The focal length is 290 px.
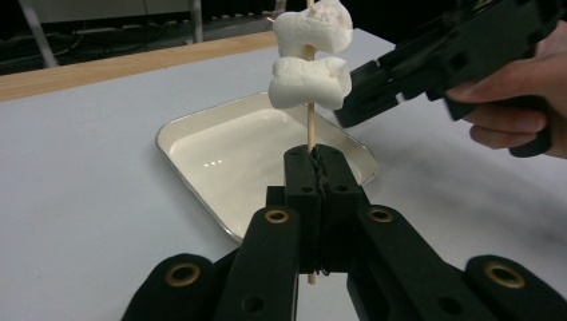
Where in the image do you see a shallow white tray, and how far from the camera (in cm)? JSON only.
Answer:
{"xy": [221, 151], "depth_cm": 26.2}

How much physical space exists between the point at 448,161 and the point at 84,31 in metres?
2.024

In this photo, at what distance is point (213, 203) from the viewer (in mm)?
219

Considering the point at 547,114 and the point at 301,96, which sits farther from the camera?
the point at 547,114

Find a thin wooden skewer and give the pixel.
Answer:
(310, 130)

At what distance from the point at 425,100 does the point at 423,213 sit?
209 millimetres

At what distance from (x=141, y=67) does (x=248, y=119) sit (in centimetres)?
20.2

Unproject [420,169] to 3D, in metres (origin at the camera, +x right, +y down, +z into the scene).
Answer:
(0.134, 0.008, 0.284)

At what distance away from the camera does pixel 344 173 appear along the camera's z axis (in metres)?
0.086

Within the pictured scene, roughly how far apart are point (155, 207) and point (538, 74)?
257 mm

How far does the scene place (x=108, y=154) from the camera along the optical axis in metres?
0.244

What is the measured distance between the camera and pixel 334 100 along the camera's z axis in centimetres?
9.9

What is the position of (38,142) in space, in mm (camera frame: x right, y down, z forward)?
(-207, -16, 243)

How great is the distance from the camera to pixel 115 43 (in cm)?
170.6

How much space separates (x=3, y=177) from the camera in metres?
0.213

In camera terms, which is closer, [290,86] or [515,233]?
[290,86]

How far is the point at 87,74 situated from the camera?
0.365 m

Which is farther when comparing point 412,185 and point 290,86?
point 412,185

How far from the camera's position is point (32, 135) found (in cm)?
24.7
